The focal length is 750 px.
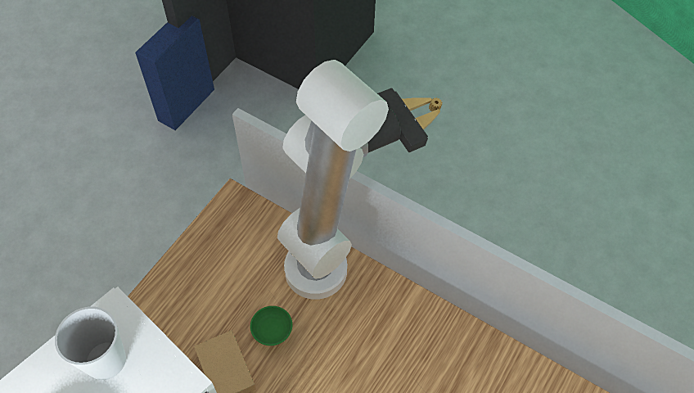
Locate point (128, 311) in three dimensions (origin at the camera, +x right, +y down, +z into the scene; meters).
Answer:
(-0.320, 0.169, 1.093)

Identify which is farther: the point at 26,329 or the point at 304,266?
the point at 26,329

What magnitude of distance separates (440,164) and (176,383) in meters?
1.853

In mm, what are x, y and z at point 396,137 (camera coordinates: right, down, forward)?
(88, -104, 1324)

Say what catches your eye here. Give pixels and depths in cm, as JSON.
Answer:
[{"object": "box", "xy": [225, 364], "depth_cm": 138.2}]

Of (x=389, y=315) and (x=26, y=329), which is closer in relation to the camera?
(x=389, y=315)

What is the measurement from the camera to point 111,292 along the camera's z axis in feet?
3.639

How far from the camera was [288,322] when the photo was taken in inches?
56.91

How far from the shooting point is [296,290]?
1472mm

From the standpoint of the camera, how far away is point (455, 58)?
303.5 centimetres

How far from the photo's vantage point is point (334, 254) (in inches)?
54.15

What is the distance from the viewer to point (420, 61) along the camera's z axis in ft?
9.919

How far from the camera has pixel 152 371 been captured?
1046mm

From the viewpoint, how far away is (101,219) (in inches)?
103.08

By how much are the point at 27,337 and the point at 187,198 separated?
694mm

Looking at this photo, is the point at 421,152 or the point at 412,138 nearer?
the point at 412,138

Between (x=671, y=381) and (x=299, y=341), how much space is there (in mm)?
686

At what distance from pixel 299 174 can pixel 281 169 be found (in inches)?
2.03
